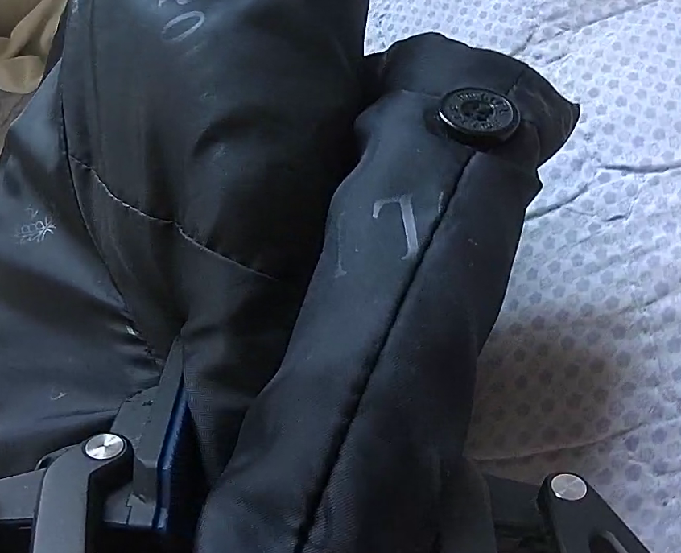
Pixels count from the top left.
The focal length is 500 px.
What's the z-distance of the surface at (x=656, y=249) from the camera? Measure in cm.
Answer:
12.0 cm
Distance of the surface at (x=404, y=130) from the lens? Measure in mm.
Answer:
85 mm
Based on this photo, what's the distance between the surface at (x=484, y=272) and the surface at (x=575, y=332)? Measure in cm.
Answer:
6.8 cm
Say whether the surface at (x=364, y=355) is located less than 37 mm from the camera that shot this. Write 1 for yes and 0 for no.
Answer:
0
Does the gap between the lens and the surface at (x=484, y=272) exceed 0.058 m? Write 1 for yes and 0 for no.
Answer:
1
